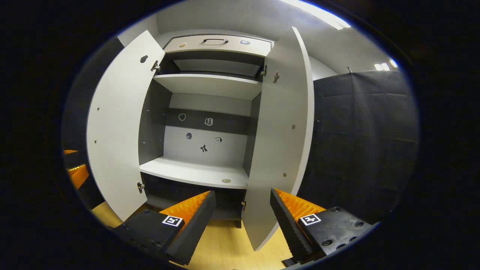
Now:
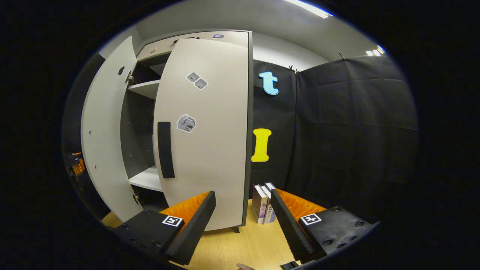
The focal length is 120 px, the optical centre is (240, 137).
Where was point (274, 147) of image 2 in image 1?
hidden
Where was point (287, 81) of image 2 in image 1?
hidden
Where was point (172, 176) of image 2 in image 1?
moved
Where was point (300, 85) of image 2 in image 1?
hidden
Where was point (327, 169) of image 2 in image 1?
[324, 175]
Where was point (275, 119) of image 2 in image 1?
hidden
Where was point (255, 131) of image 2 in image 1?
hidden
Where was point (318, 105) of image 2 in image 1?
[321, 115]
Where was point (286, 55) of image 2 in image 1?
hidden
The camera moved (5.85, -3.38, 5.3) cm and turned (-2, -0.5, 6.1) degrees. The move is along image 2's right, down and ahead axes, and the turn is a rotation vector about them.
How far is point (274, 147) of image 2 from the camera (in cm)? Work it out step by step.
Match in image 1: hidden, so can't triangulate
Depth ≈ 107.4 cm
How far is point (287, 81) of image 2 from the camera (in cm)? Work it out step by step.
Match in image 1: hidden, so can't triangulate
Depth ≈ 106.0 cm
